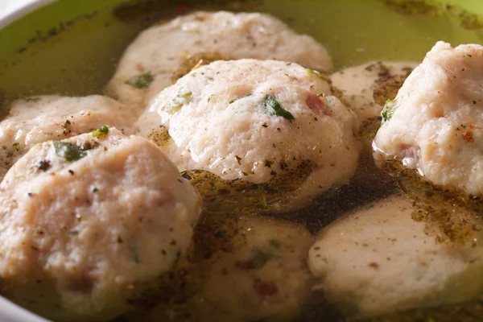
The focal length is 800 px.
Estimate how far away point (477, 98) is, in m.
0.157
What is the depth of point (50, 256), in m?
0.136
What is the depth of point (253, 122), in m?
0.159
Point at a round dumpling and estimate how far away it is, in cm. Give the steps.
Pixel: (206, 47)
Opposite edges: (117, 68), (311, 37)
Apparent span = √((311 - 117)² + (68 - 37)²) = 196 px
Real span ≈ 4.9 cm
Depth = focal length × real span / apparent span = 800 × 4.9 / 196 = 20.0 cm
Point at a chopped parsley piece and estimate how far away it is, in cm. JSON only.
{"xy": [68, 150], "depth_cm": 14.4}
